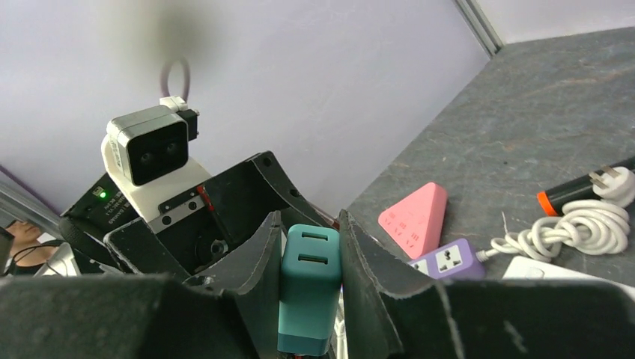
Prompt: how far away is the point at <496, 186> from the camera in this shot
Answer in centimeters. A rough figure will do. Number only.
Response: 49

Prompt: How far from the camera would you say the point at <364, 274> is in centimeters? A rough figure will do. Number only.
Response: 8

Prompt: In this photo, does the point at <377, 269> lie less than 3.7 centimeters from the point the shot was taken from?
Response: no

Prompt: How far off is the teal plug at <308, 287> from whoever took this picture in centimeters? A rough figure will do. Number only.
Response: 12

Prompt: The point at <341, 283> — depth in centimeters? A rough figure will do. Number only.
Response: 12

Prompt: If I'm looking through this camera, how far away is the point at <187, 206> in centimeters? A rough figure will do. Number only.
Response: 22

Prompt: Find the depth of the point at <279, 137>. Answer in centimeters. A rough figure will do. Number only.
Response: 77

